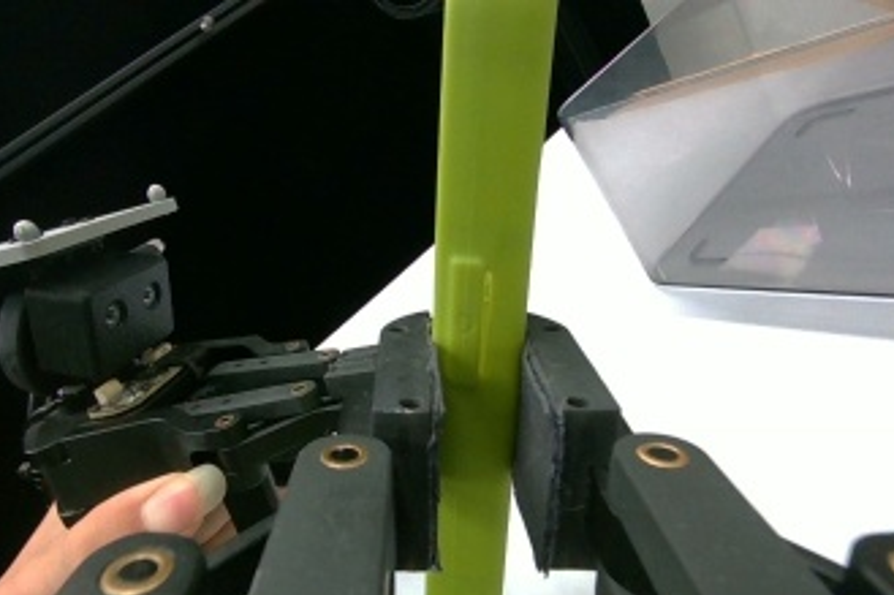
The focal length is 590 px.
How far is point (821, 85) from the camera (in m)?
0.172
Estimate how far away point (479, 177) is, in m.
0.085
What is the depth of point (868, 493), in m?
0.160
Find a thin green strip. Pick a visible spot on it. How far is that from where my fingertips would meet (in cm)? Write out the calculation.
Where the fingertips would meet: at (466, 359), depth ≈ 11.2 cm
Thin green strip: at (498, 31), depth ≈ 7.9 cm
Ahead = object depth - fingertip depth = 7.9 - 11.2 = -3.3 cm
Right of the fingertips ≈ 0.2 cm
Down from the fingertips ≈ -4.6 cm
Total distance = √(ahead² + right² + down²) = √((-3.3)² + 0.2² + (-4.6)²) = 5.7 cm
